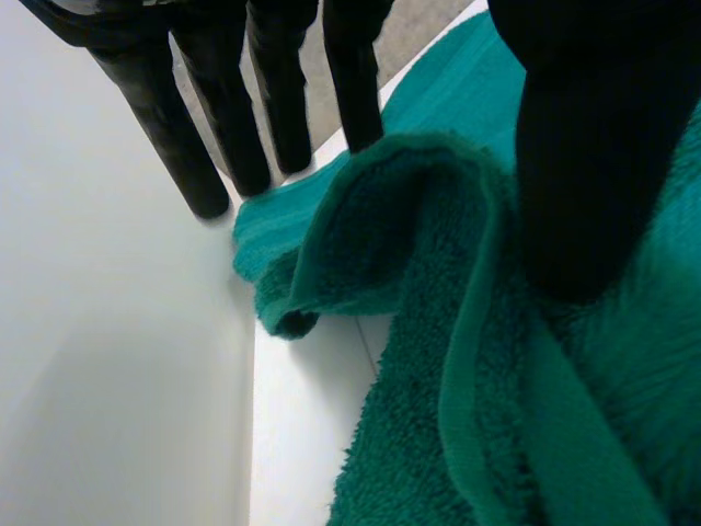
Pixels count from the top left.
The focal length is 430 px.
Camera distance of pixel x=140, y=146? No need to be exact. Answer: about 0.39m
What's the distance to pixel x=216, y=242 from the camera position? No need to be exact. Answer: about 0.36m
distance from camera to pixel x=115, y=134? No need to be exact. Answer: about 0.37m
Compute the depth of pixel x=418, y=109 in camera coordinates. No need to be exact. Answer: about 0.32m
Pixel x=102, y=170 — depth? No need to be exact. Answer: about 0.32m
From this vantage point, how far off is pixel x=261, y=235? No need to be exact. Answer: about 0.33m
